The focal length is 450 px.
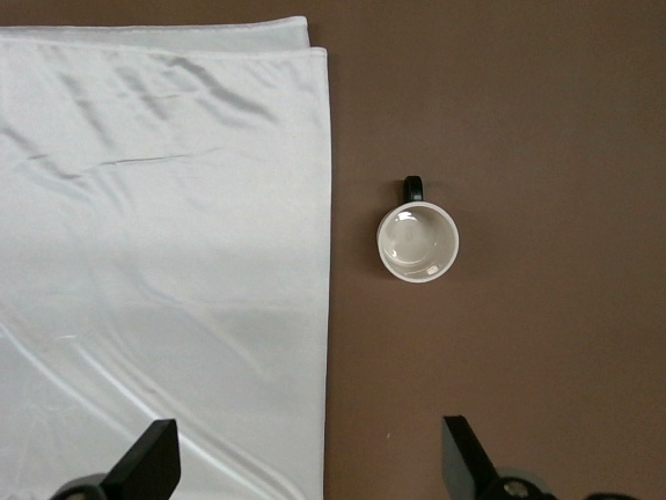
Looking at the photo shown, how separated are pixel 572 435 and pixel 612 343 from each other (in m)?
0.15

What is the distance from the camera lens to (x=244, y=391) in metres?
0.64

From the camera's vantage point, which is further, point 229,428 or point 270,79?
point 229,428

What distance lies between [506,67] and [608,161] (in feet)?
0.60

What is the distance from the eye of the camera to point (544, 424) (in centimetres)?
62.7

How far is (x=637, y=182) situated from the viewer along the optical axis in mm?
586

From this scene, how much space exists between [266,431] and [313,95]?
1.549 feet

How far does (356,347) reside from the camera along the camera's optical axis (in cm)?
62.6

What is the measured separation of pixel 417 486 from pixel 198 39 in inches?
27.23

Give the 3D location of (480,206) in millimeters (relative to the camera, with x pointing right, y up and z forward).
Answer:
(197, 58, 599)

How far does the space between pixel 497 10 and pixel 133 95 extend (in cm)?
48.4

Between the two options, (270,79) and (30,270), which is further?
(30,270)

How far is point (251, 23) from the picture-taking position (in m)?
0.58

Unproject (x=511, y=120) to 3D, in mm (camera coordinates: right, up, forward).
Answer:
(234, 169, 585)

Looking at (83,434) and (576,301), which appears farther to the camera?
(83,434)

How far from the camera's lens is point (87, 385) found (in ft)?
2.12

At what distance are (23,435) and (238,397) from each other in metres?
0.33

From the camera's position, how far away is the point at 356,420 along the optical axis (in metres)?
0.64

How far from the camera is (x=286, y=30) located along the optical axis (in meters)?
0.58

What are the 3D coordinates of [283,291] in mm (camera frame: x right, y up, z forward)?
(-69, -57, 621)

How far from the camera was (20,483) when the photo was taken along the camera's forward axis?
2.190 ft
